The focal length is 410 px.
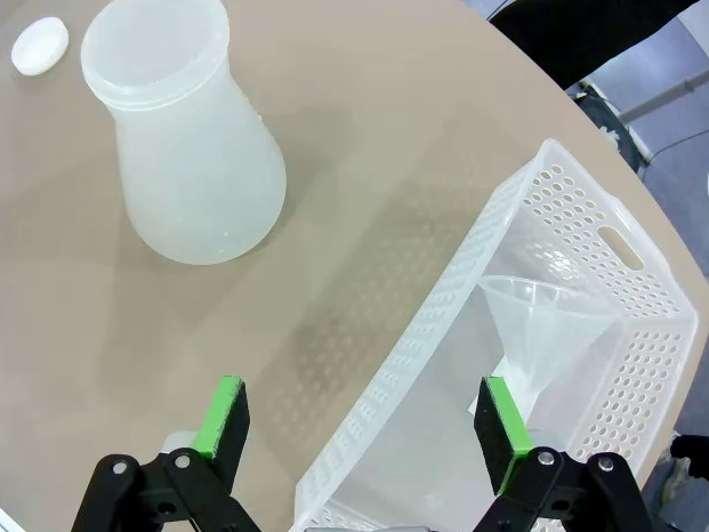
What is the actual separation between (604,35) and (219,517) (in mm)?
1025

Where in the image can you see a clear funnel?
(545, 315)

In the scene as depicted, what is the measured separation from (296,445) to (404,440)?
7.6 cm

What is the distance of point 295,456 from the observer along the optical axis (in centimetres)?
25.2

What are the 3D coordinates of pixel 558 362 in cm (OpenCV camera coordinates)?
(16.8, 7.9, 30.2)

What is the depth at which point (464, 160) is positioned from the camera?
0.301 metres

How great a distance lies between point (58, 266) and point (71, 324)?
0.041 metres

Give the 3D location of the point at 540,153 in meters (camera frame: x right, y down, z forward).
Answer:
(0.116, -0.070, 0.232)

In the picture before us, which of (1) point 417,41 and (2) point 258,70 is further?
(1) point 417,41

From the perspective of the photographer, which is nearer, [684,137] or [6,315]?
[6,315]

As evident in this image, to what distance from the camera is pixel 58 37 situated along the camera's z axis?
234 mm

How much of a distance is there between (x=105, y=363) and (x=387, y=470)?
20.7 centimetres

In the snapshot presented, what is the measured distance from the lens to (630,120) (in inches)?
59.35

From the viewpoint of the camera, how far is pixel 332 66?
0.286m

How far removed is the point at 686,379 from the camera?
34.1 cm

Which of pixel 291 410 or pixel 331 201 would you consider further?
pixel 331 201

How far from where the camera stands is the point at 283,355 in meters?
0.258

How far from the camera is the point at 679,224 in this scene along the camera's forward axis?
1545mm
